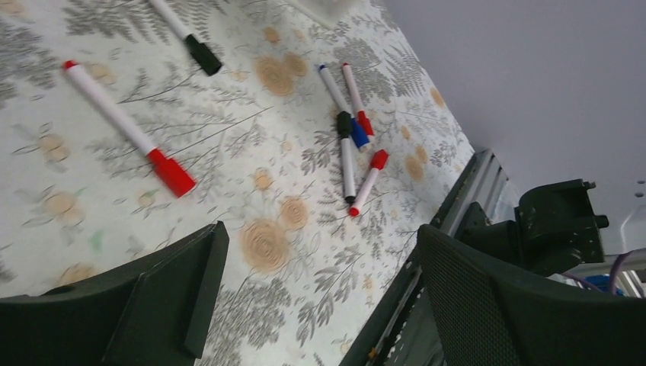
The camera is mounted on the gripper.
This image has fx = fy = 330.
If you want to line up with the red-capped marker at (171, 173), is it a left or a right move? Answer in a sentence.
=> It's left for the red-capped marker at (171, 173).
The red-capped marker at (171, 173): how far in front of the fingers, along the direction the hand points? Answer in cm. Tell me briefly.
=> Roughly 6.1 cm.
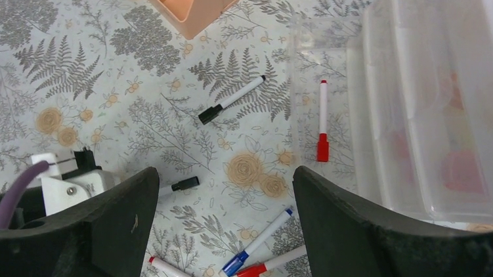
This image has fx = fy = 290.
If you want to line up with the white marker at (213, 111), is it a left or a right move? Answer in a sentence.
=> It's left for the white marker at (213, 111).
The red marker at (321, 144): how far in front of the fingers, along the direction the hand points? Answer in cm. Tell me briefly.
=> Roughly 13.0 cm.
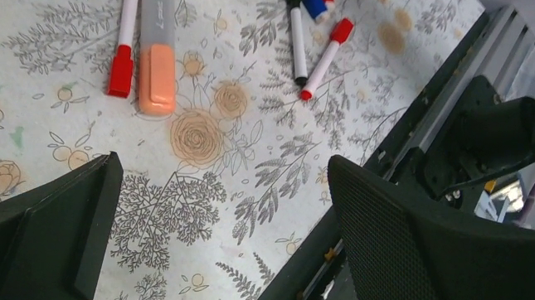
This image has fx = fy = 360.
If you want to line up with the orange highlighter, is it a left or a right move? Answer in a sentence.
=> It's left for the orange highlighter.
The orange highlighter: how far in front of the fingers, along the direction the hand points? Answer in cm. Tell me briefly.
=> Roughly 9.4 cm.
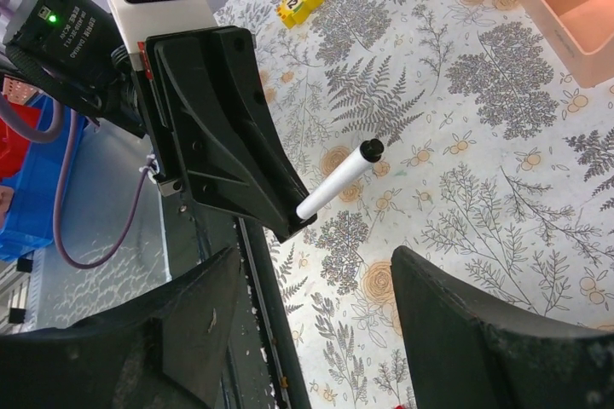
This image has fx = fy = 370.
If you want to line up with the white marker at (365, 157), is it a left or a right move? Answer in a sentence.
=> It's right for the white marker at (365, 157).
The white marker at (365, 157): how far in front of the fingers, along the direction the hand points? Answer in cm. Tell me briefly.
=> Roughly 2.6 cm.
